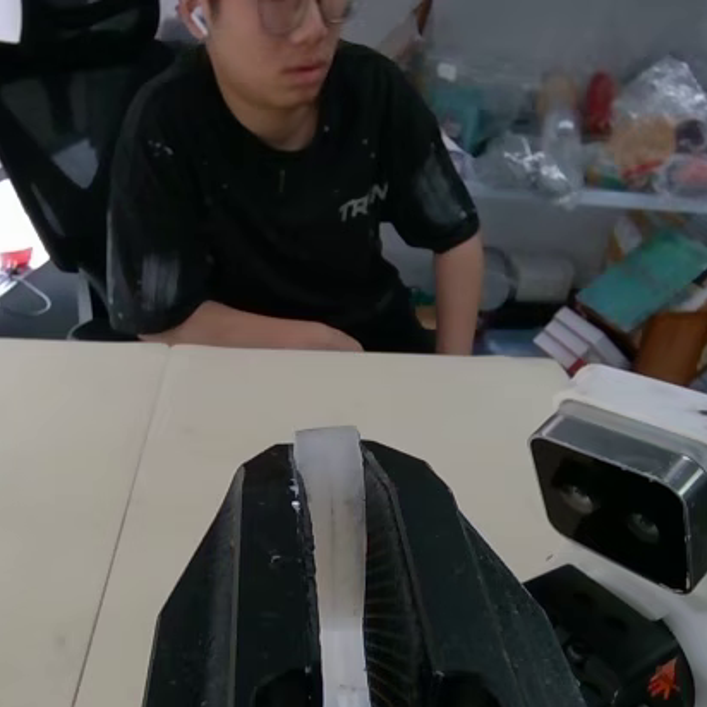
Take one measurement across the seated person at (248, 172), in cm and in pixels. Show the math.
Real span ≈ 46.5 cm
Endpoints: (112, 167), (461, 180)
Apparent span = √((461 - 112)² + (180 - 167)²) = 349 px
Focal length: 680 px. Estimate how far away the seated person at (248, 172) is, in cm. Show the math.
Distance from the camera = focal length × real span / apparent span = 680 × 46.5 / 349 = 90.6 cm
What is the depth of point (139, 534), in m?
0.431
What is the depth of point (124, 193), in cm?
82.9
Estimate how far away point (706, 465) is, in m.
0.138
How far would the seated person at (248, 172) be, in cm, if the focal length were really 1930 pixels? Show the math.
Distance from the camera = focal length × real span / apparent span = 1930 × 46.5 / 349 = 257.1 cm
